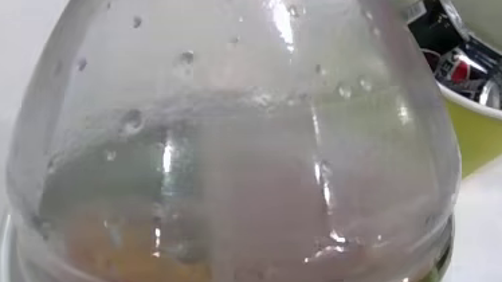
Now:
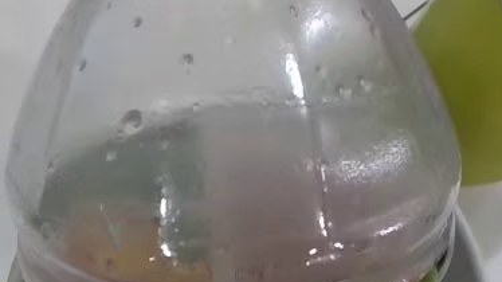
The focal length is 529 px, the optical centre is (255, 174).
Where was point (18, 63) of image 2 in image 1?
[3, 129]
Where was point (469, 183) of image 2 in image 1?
hidden
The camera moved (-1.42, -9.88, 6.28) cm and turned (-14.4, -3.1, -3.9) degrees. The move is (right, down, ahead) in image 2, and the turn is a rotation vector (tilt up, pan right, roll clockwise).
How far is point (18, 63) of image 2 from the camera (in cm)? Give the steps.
Match in image 1: (3, 129)
Lens distortion: small
With the camera's turn undone = (3, 129) rotated by (14.4, 3.1, 3.9) degrees = (32, -25)
Disparity in y = -25 - 63 = -88 px
Pixels from centre = -25 - 174 = -199 px
Depth = (focal length * move down - pixels from centre * move ahead) / disparity = (529 * (-9.88) - (-199) * 6.28) / (-88) = (-5226.52 - (-1249.72)) / (-88) = -3976.8 / (-88) = 45.2 cm
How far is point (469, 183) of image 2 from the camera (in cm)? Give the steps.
Match in image 1: hidden, so can't triangulate
Depth by eye ≈ 47.0 cm
